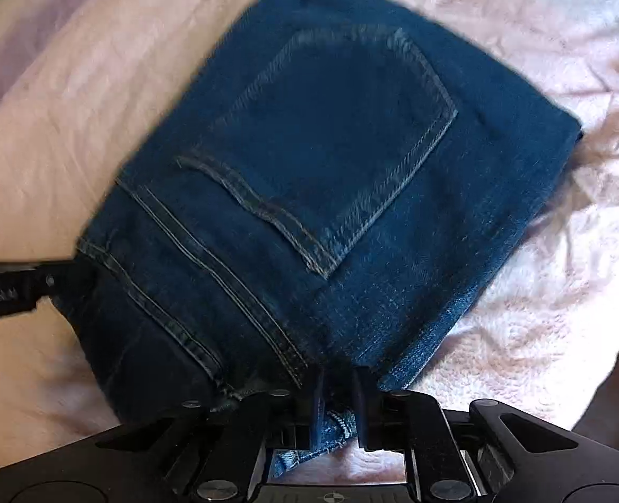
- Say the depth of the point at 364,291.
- About 18.5 centimetres
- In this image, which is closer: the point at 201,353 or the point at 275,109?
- The point at 201,353
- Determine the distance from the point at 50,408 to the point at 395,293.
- About 27.6 centimetres
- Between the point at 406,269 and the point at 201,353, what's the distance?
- About 11.1 centimetres
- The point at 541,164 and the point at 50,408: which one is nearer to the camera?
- The point at 541,164
